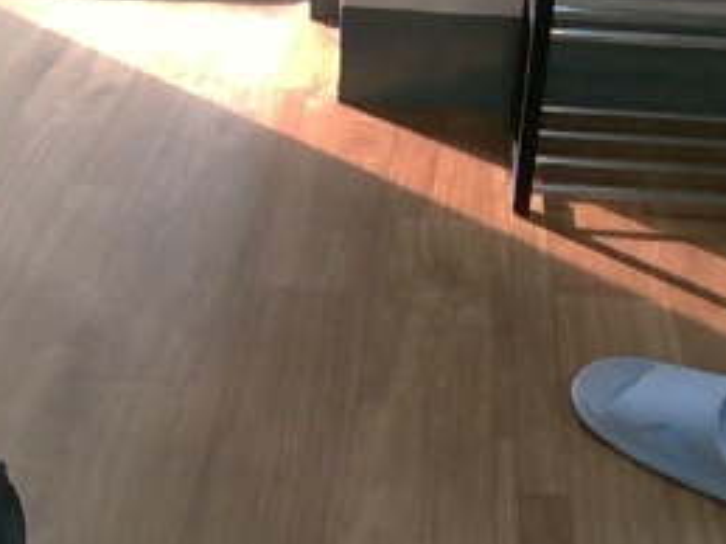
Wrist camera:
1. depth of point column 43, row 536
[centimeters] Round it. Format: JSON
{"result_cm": 77}
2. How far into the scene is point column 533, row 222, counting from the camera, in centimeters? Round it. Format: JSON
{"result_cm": 110}
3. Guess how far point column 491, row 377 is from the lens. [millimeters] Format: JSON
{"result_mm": 900}
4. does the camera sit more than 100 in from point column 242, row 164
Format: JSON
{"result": false}
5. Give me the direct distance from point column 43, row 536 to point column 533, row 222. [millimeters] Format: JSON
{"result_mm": 557}
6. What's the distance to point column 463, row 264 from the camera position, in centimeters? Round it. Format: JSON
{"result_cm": 103}
